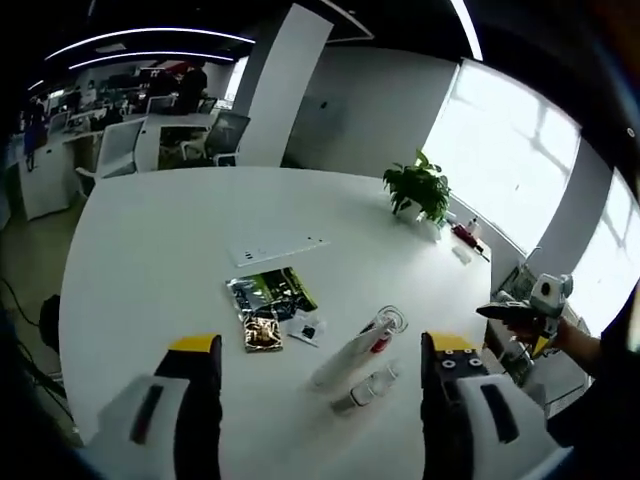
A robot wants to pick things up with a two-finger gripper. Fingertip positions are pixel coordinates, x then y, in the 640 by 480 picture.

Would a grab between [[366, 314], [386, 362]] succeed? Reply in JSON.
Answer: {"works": true}

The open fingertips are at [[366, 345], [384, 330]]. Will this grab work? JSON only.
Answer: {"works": false, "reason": "too_narrow"}

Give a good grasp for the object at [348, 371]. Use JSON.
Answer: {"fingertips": [[368, 324], [383, 350]]}

